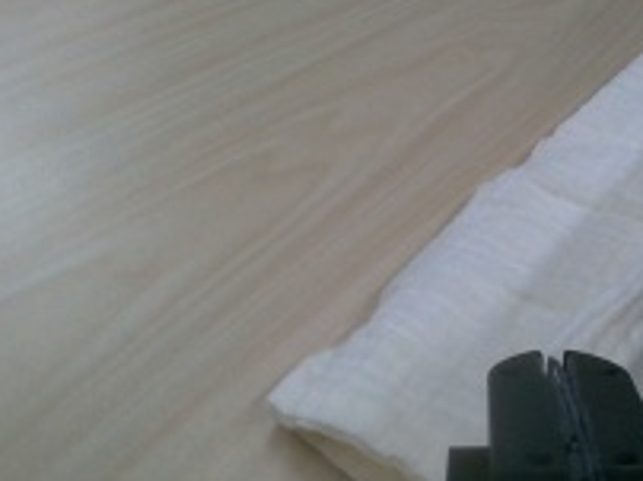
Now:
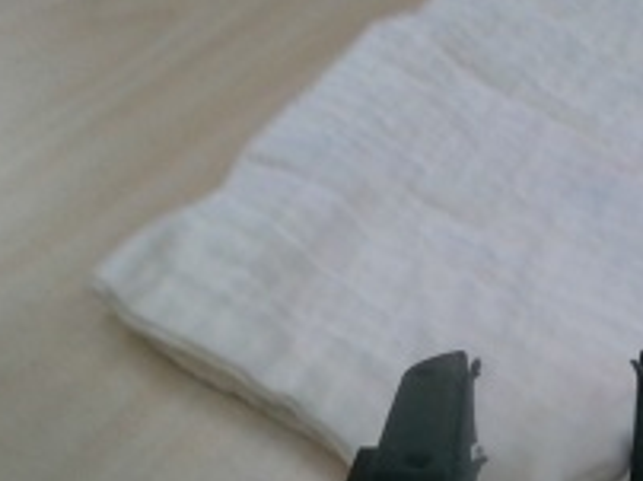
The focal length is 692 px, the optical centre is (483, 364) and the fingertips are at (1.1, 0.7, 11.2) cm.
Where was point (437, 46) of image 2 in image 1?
[541, 188]
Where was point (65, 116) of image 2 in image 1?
[248, 259]
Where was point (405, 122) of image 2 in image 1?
[515, 245]
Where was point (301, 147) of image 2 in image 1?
[431, 275]
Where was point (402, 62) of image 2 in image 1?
[512, 204]
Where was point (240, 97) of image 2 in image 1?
[379, 234]
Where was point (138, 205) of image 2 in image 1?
[305, 334]
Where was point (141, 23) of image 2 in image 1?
[301, 175]
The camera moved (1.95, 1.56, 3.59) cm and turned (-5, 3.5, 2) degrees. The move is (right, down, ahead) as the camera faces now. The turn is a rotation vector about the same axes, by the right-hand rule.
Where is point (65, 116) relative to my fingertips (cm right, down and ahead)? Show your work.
Match in image 1: (248, 259)
Lens distortion: small
Corrected for the turn = (248, 259) rotated by (5, -3.5, -2) degrees = (190, 202)
Parallax in x = 190 - 65 = 125 px
Pixels from centre = 190 - 483 = -293 px
Depth = (focal length × move right - pixels from centre × move ahead) / parallax = (692 × 1.95 - (-293) × 3.59) / 125 = (1349.4 - (-1051.87)) / 125 = 2401.27 / 125 = 19.2 cm
Right of the camera ≈ -11.8 cm
Down from the camera ≈ -7.0 cm
From the fingertips = (right, down, depth) - fingertips = (-11.8, -7.0, 19.2) - (1.1, 0.7, 11.2) = (-12.9, -7.7, 8.0) cm
Between the fingers? no
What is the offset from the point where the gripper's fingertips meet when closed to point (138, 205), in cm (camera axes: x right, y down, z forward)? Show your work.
Match in image 1: (305, 334)
Lens distortion: small
Corrected for the turn = (305, 334) rotated by (5, -3.5, -2) degrees = (256, 279)
Parallax in x = 256 - 138 = 118 px
Pixels from centre = 256 - 483 = -227 px
Depth = (focal length × move right - pixels from centre × move ahead) / parallax = (692 × 1.95 - (-227) × 3.59) / 118 = (1349.4 - (-814.93)) / 118 = 2164.33 / 118 = 18.3 cm
Right of the camera = (x - centre x) × depth / focal length = (138 - 483) × 18.3 / 692 = -9.1 cm
Down from the camera = (y - centre y) × depth / focal length = (205 - 364) × 18.3 / 692 = -4.2 cm
From the fingertips = (right, down, depth) - fingertips = (-9.1, -4.2, 18.3) - (1.1, 0.7, 11.2) = (-10.2, -4.9, 7.1) cm
Between the fingers? no
